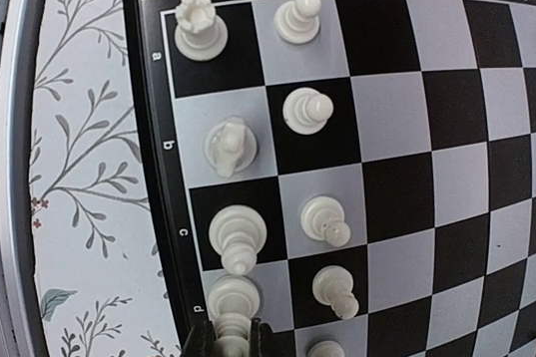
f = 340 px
1. For this frame, decide whether the end effector is aligned with the white pawn at column 297, row 23 to within 4 centimetres. True or false?
False
2. How far past the fingertips, in the pointing direction, is the white pawn at column 297, row 23? (in centimetres)
The white pawn at column 297, row 23 is 5.2 centimetres ahead.
3. left or right of the gripper, the board at column 426, row 58?
My answer: right.
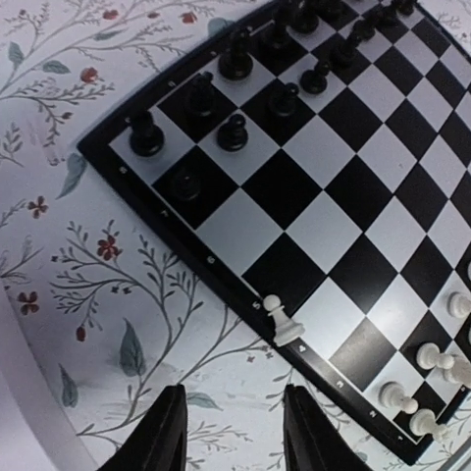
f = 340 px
4. For this frame, decide whether the end effector is aligned with the board at column 353, row 210 to within 3.3 centimetres. True or false?
False
5. How far past the fingertips, in the pointing direction, is the board at column 353, row 210? (in centimetres)
The board at column 353, row 210 is 9.9 centimetres ahead.
